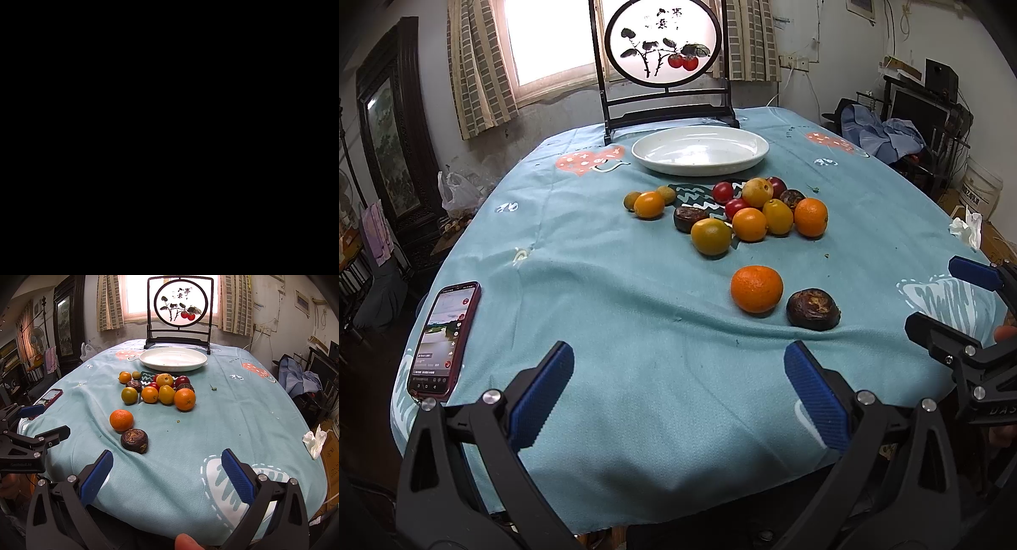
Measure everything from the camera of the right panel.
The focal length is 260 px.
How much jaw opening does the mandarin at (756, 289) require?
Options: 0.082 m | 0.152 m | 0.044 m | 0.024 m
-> 0.044 m
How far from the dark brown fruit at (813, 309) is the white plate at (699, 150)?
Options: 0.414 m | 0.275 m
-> 0.414 m
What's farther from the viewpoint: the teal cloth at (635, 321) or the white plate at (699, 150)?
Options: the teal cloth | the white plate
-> the white plate
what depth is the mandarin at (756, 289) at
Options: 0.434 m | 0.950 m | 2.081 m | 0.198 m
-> 0.198 m
